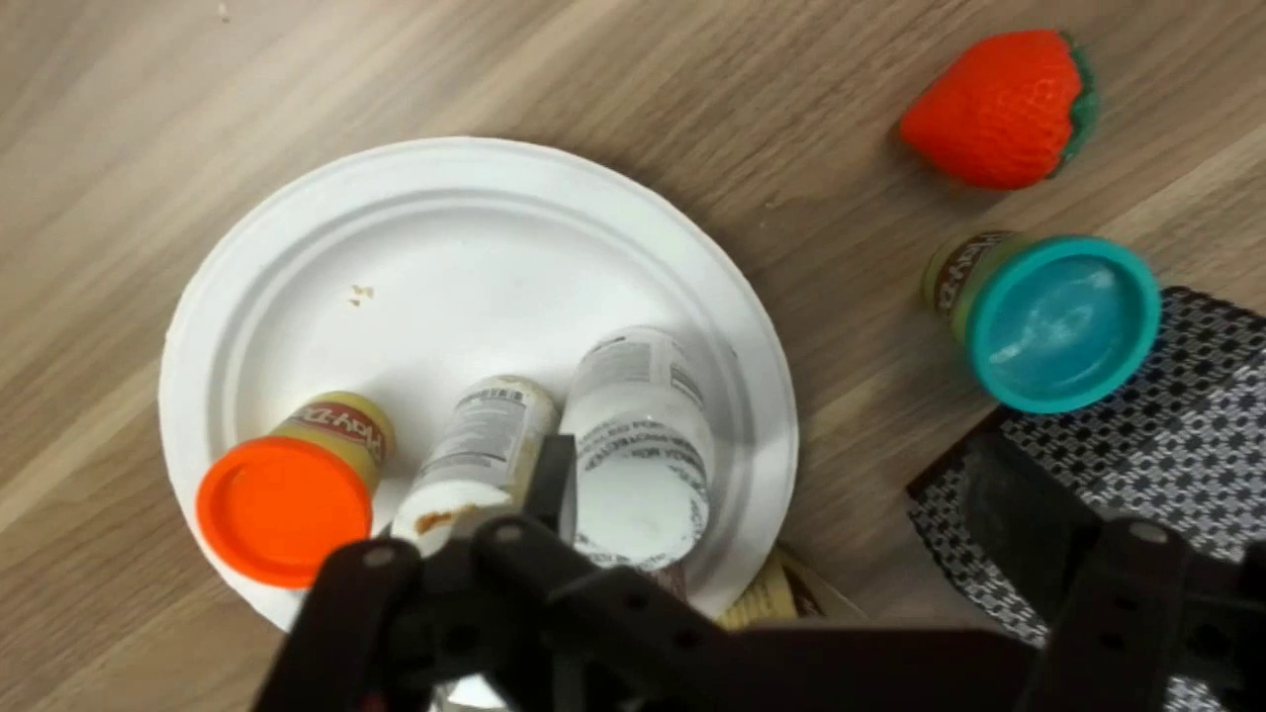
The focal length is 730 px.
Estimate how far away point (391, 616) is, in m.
0.097
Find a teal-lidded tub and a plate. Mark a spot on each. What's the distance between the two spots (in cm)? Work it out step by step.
Teal-lidded tub: pixel (1049, 321), depth ≈ 20.5 cm
Plate: pixel (474, 268), depth ≈ 24.8 cm
Offset across the image ≈ 17.3 cm
Depth offset = 24.8 − 20.5 = 4.3 cm
Straight-line distance = √(offset across the image² + depth offset²) = √(17.3² + 4.3²) = 17.8 cm
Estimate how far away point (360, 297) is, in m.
0.251
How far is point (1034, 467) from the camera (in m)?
0.138
